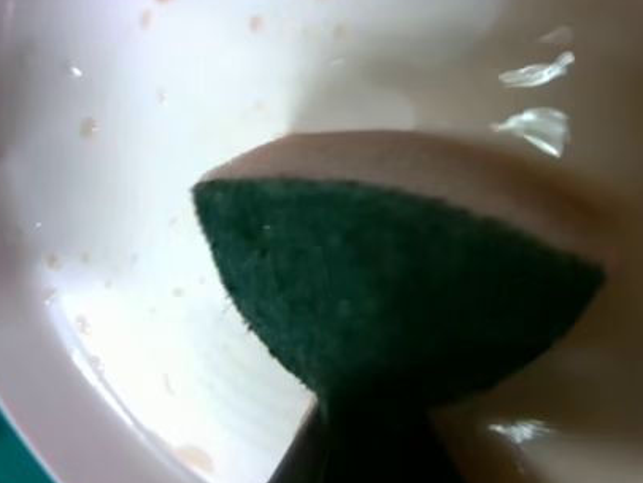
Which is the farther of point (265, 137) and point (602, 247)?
point (265, 137)

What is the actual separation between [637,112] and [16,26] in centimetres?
12.4

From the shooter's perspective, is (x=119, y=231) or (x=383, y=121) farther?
(x=119, y=231)

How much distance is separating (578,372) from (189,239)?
0.263 feet

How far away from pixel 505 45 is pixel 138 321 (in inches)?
4.05

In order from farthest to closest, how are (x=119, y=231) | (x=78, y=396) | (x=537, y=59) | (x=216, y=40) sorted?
(x=78, y=396), (x=119, y=231), (x=216, y=40), (x=537, y=59)

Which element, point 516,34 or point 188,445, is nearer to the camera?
point 516,34

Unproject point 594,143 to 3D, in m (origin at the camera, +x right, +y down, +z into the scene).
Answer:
(0.038, -0.014, 0.068)

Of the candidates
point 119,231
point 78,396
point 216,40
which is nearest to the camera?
point 216,40

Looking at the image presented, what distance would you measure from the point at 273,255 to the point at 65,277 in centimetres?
8.1

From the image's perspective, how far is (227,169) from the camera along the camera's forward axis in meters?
0.093

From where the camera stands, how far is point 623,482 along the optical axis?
8.2 centimetres

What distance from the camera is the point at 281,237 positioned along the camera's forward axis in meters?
0.077

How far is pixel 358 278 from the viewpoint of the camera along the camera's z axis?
0.072m

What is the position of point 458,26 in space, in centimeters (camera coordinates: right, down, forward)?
(2.0, -3.1, 7.1)

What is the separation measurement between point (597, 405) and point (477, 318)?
0.029 metres

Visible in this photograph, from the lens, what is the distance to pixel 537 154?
2.82 inches

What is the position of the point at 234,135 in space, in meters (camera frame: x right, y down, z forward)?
(-0.016, -0.020, 0.099)

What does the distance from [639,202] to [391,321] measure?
0.038 meters

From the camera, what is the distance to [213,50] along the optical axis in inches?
3.72

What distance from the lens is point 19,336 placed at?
14.5cm

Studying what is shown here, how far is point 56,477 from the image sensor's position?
5.70 inches

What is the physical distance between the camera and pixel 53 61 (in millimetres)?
115
